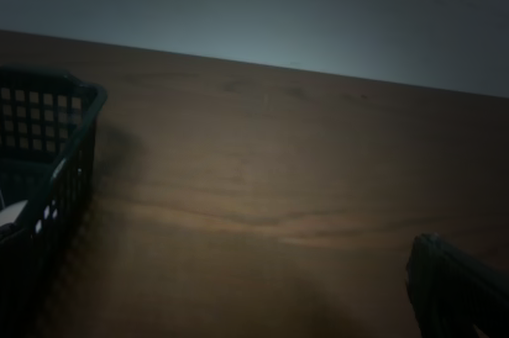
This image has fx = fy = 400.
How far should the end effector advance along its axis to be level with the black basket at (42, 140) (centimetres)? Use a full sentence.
In the pointing direction, the distance still to close between the jaws and the black basket at (42, 140) is 23.4 cm.
